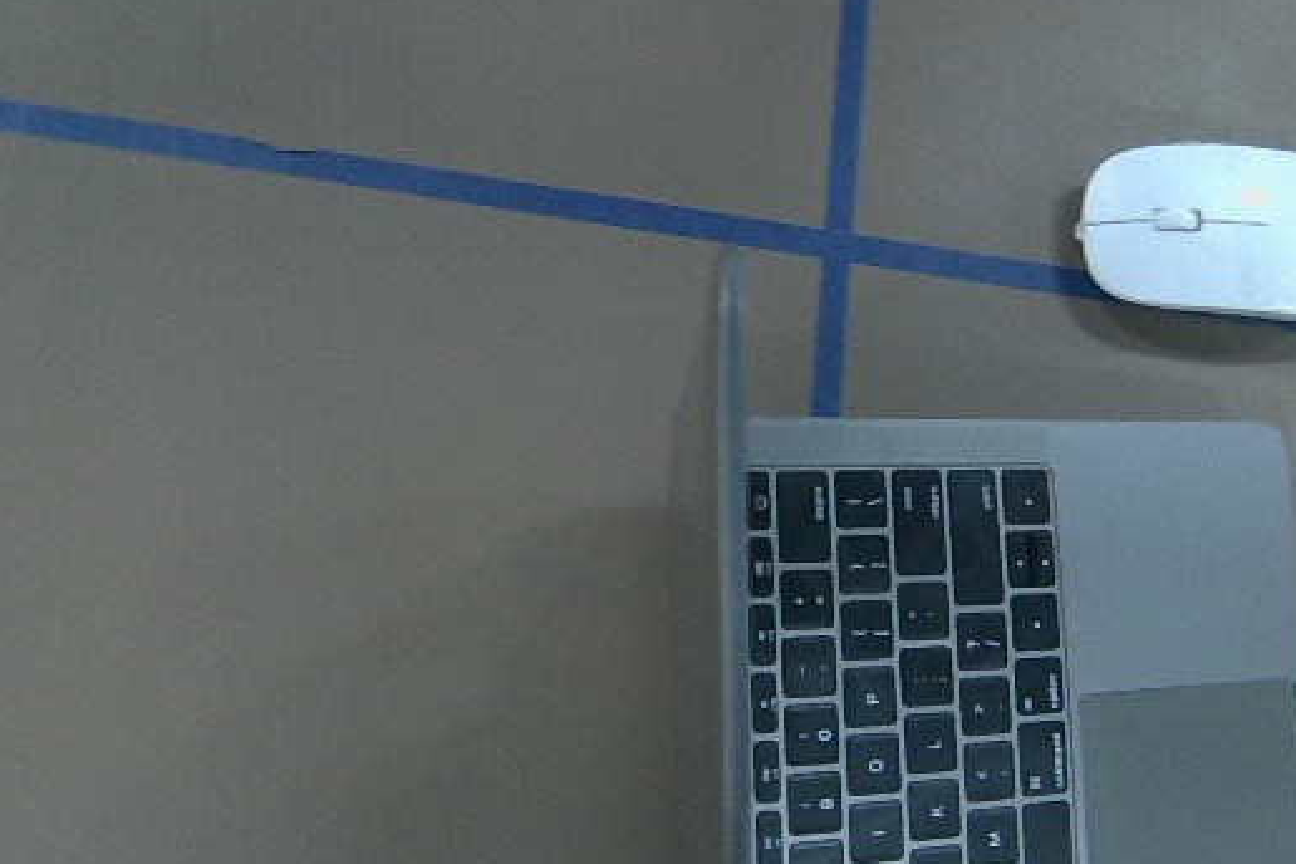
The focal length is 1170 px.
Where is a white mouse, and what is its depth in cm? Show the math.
Position in the image: (1259, 232)
Endpoints: (1225, 310), (1241, 148)
Size in pixels = sqrt((1241 - 1225)^2 + (310 - 148)^2) = 163 px
Real size: about 5.6 cm
Distance from the camera = focal length * real size / size in pixels = 1170 * 5.6 / 163 = 40.2 cm
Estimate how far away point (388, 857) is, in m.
0.340
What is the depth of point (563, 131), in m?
0.381
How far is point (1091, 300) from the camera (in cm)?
40.1
